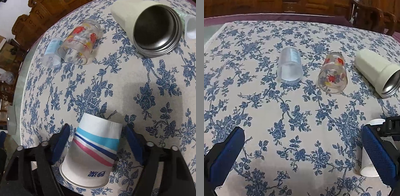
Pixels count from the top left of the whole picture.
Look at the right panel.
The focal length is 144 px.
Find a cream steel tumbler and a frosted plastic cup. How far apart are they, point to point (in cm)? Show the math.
Cream steel tumbler: pixel (378, 72), depth ≈ 30.9 cm
Frosted plastic cup: pixel (289, 67), depth ≈ 32.8 cm
Gap in the image plane ≈ 21.0 cm
Depth gap = 32.8 - 30.9 = 1.9 cm
Straight-line distance = sqrt(gap in the image plane^2 + depth gap^2) = sqrt(21.0^2 + 1.9^2) = 21.1 cm
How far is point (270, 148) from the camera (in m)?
0.21
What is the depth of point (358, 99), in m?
0.32
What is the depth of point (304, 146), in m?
0.23
